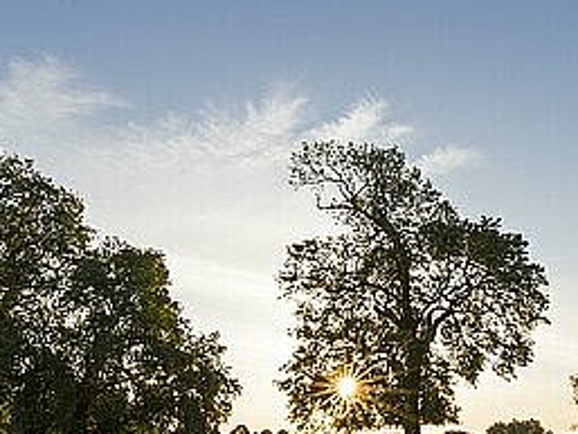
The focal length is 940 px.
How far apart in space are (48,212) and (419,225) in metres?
34.7

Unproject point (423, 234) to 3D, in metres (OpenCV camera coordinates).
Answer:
(8.48, 1.16, 58.23)

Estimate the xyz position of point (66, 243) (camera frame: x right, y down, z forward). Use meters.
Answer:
(-17.94, 2.20, 78.91)

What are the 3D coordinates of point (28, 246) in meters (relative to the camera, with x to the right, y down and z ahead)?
(-20.76, 2.35, 78.21)

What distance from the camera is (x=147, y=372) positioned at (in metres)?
76.2

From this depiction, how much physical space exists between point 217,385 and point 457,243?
1248 inches

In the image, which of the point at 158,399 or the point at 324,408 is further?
the point at 158,399

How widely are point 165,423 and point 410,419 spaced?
89.5 feet

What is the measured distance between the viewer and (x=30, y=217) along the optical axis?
78.6m

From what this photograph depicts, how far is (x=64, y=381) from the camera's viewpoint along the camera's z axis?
72490 millimetres

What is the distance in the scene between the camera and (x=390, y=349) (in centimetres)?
5750

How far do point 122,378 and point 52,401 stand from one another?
17.4 ft

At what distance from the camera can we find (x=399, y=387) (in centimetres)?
5681

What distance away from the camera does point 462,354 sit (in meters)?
56.5

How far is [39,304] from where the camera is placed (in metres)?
76.2

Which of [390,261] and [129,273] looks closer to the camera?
[390,261]

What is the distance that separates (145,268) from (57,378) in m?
10.7

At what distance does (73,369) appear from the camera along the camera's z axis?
73.0m

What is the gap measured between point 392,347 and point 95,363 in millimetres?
25749

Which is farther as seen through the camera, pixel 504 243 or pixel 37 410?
pixel 37 410

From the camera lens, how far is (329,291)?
5940 cm
